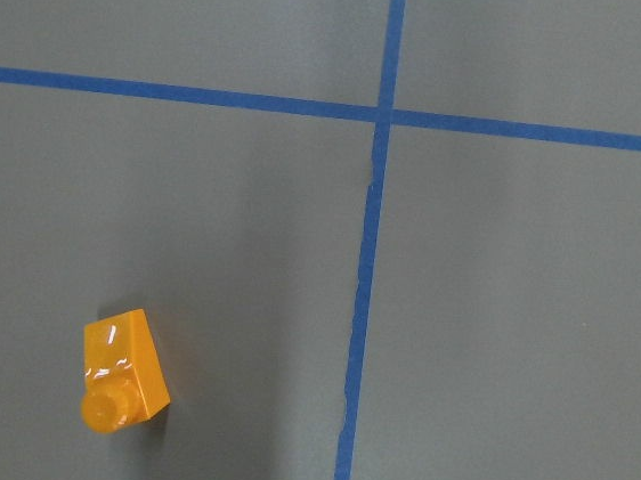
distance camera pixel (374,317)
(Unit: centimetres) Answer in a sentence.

The estimated depth of pixel (374,317) from the camera is 33.9 cm.

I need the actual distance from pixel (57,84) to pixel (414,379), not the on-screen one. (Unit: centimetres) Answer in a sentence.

The vector from pixel (57,84) to pixel (414,379) has a length of 30.3 cm.

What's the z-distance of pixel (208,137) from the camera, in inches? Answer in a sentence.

The distance between the lens and pixel (208,137) is 13.6 in.

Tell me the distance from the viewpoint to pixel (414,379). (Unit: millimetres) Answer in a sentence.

The distance from the camera to pixel (414,379) is 336 mm.

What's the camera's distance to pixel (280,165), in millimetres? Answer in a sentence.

Relative to the camera, pixel (280,165) sits at a depth of 344 mm.

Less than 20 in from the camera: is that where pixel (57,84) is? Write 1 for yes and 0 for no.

1

